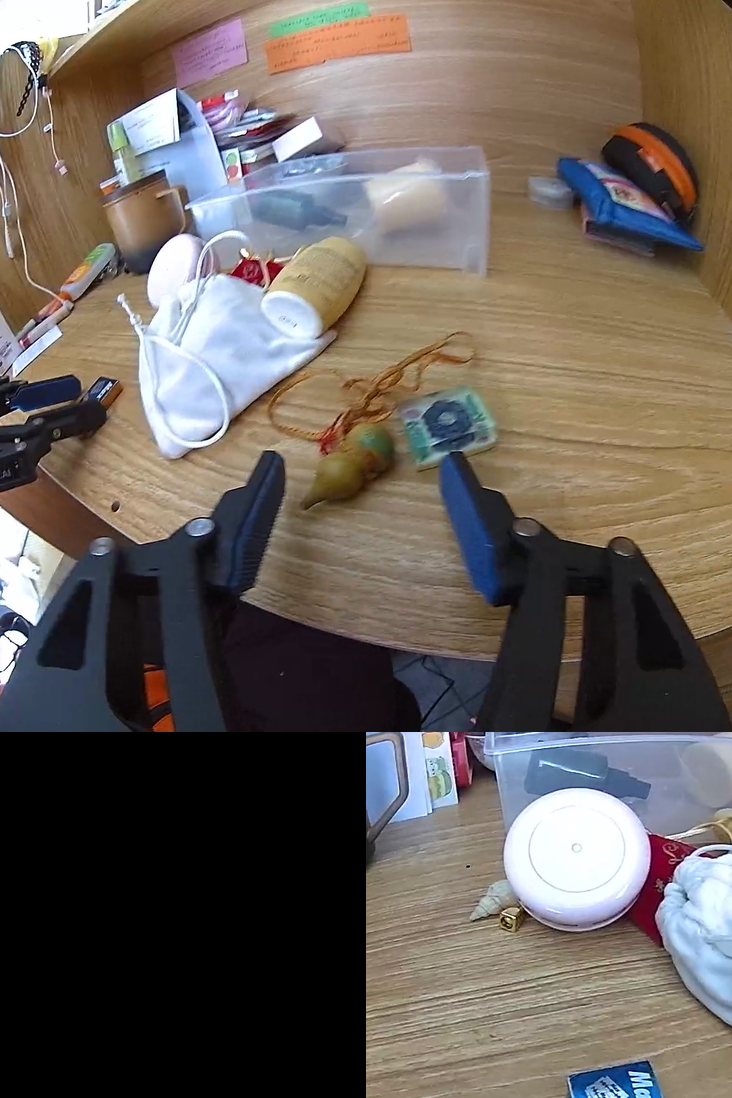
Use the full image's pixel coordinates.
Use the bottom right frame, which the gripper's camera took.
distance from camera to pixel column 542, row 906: 0.174 meters.
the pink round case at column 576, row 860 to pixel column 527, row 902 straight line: 0.026 meters.
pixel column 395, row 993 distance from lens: 0.177 meters.
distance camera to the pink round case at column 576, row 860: 0.176 meters.
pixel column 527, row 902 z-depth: 0.176 meters.
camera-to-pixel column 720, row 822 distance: 0.234 meters.
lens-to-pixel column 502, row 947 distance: 0.197 meters.
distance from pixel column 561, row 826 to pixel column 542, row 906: 0.035 meters.
